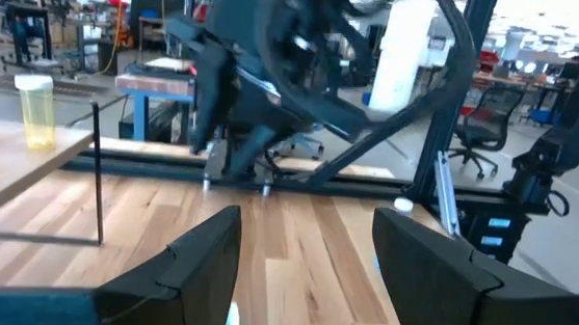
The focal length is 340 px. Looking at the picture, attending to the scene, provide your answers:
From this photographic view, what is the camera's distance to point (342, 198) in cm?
63.9

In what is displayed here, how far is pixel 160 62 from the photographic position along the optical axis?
185.8 cm

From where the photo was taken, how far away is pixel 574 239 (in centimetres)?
255.8

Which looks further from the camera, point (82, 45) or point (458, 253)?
point (82, 45)

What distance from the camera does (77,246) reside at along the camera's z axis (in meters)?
0.400

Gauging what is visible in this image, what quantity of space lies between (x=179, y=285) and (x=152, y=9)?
527.5 cm

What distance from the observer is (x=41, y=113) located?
29.1cm

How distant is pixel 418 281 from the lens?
0.080 m

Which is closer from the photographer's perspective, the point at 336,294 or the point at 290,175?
the point at 336,294

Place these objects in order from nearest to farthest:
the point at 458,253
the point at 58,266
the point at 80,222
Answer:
1. the point at 458,253
2. the point at 58,266
3. the point at 80,222

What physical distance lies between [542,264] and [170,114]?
263.3 centimetres

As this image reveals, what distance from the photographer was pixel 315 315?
0.357 meters

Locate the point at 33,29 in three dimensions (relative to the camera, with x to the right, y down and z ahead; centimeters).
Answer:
(-338.2, -176.0, 434.5)

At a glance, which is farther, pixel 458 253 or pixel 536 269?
pixel 536 269

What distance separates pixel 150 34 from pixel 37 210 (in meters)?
4.832

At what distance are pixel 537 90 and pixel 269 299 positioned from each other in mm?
5470

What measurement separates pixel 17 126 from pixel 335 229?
0.425 meters

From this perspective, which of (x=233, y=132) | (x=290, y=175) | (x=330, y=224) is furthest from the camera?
(x=290, y=175)

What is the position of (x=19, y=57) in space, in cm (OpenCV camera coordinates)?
(-361.8, -140.5, 439.1)

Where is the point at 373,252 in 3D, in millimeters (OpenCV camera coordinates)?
(121, 130, 485)

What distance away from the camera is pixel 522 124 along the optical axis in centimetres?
471.1

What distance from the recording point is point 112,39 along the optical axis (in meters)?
4.576

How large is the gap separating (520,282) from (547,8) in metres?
5.547
